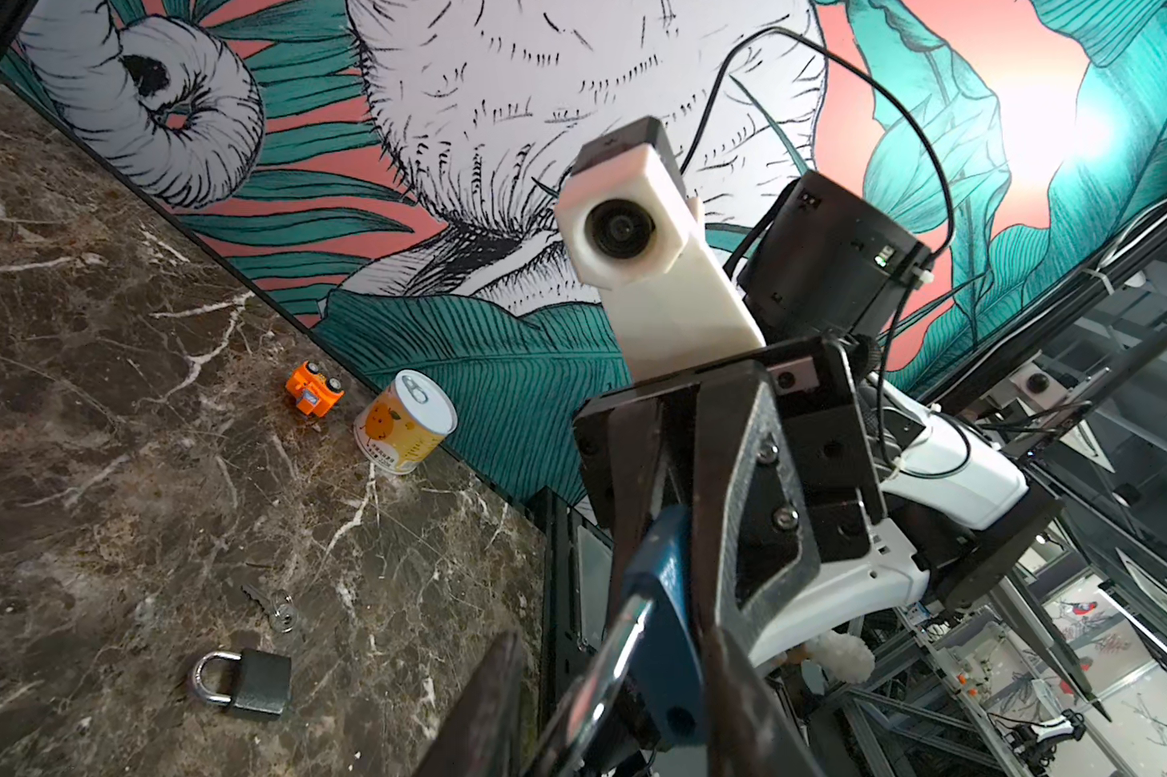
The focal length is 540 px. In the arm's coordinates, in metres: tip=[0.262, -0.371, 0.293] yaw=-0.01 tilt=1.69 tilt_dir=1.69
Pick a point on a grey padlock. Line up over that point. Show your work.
Grey padlock: pixel (263, 680)
Going straight down, the gripper lands at: (594, 667)
Offset right in the image ≈ -0.009 m
Offset up in the image ≈ 0.172 m (measured in the arm's xy plane; from this camera angle, the point appears below the landing spot)
Image right, in the arm's axes = (cos(yaw), sin(yaw)) = (cos(-0.01), sin(-0.01)) = (1.000, -0.010)
Image up, in the arm's axes = (-sin(yaw), cos(yaw)) = (0.010, 1.000)
Move = offset right × image right + offset up × image up = -0.009 × (1.000, -0.010) + 0.172 × (0.010, 1.000) = (-0.007, 0.172) m
Target = tip + move = (0.262, -0.371) + (-0.007, 0.172) = (0.255, -0.199) m
Distance to move = √((-0.007)² + 0.172²) = 0.172 m
Lined up to begin with (within 0.02 m)? 0.172 ≥ 0.02, so no
